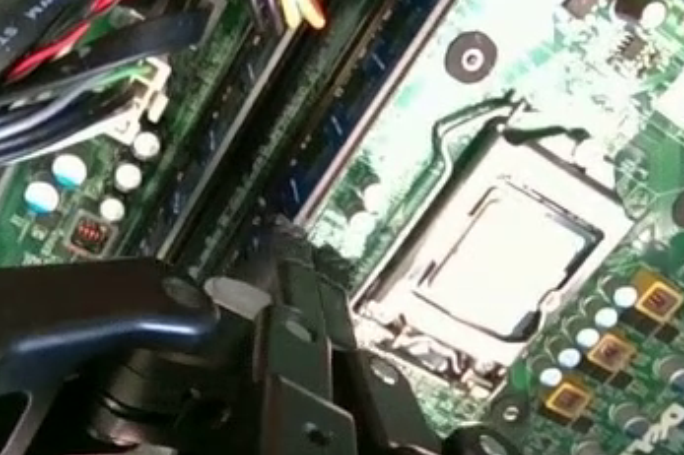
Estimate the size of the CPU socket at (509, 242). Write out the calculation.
Actual span ≈ 5.5 cm
Endpoints: (434, 341), (569, 165)
Span in pixels = sqrt((569 - 434)^2 + (341 - 165)^2) = 222 px
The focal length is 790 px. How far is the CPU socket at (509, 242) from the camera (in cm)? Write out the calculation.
Distance from the camera = focal length * actual span / span in pixels = 790 * 5.5 / 222 = 19.6 cm
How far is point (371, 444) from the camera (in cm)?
10.8
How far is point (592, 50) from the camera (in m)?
0.177
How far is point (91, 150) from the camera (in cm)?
18.1
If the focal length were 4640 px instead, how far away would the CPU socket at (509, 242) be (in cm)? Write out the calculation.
Distance from the camera = focal length * actual span / span in pixels = 4640 * 5.5 / 222 = 115.0 cm
